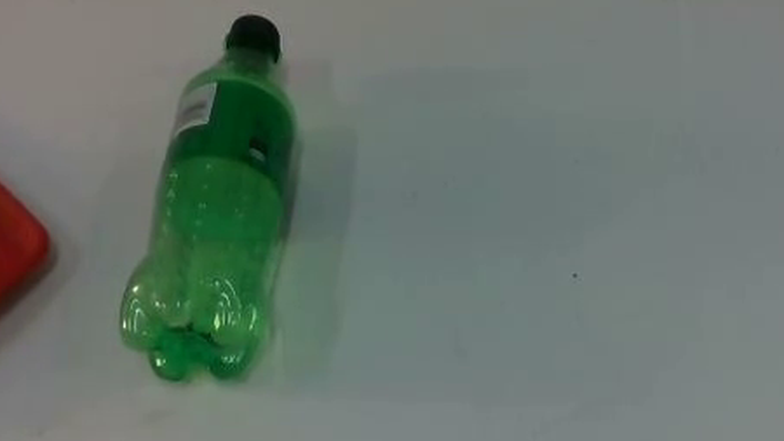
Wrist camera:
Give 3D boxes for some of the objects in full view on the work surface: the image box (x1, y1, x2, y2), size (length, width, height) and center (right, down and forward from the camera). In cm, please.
- green plastic bottle: [120, 16, 294, 380]; [23.0, 5.9, 6.3]; [-7.4, -2.0, 55.4] cm

